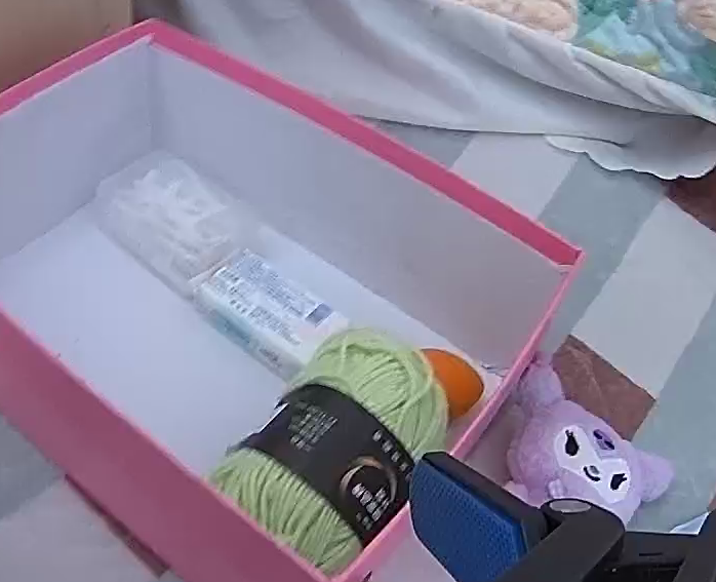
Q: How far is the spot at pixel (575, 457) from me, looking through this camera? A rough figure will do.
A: Its depth is about 36 centimetres.
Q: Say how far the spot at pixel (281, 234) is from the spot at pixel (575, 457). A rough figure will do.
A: Estimated: 22 centimetres.
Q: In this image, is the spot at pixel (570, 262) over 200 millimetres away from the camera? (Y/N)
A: Y
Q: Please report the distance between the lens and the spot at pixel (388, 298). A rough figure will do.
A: Estimated at 45 centimetres.
